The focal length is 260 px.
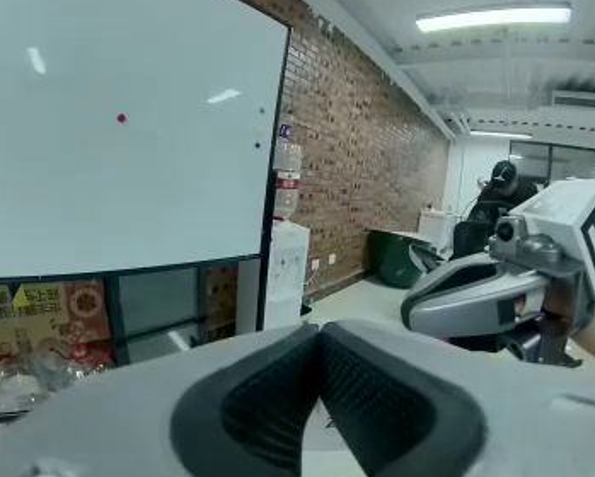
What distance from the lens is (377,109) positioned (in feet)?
8.297

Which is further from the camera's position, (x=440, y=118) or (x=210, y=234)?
(x=440, y=118)

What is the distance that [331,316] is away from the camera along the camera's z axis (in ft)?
7.231

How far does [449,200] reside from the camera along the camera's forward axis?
17.039 ft

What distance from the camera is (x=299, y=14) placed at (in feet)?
4.842

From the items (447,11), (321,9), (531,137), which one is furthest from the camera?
(531,137)

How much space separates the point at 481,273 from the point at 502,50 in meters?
3.383

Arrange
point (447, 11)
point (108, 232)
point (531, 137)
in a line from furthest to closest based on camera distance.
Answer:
point (531, 137) → point (447, 11) → point (108, 232)

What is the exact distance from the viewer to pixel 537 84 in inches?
91.08

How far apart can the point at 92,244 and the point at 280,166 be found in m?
1.002

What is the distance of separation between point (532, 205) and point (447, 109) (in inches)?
190.14

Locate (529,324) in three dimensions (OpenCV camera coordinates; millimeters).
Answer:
(195, 81, 169)

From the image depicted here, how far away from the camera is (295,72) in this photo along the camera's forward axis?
1619 millimetres

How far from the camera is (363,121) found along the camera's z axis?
2.376m

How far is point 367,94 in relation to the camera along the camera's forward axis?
2.316m

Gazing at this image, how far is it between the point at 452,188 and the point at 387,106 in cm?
349.2

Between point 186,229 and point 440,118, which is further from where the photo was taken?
point 440,118

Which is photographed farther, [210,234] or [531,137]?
[531,137]

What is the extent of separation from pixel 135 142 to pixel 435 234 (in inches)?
186.21

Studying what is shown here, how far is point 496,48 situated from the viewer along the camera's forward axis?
1891 millimetres

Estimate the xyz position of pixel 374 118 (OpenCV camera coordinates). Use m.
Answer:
(0.822, -1.297, 2.504)

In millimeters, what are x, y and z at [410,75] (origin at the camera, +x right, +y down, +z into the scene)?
(1648, -2400, 3122)

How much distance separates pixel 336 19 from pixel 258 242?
212.6 centimetres
